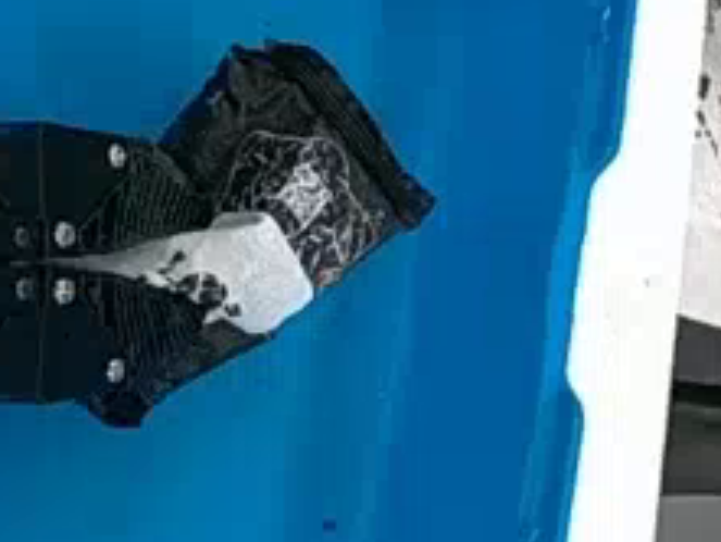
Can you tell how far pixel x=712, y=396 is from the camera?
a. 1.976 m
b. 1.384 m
b
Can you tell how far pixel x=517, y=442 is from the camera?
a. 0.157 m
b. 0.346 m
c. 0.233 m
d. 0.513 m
c
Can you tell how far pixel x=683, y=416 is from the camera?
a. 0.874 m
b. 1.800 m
b
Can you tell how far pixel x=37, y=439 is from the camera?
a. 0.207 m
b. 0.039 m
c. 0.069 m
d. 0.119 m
a
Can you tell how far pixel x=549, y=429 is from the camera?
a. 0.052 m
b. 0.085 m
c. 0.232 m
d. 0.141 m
c
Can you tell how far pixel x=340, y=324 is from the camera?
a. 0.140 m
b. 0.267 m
b
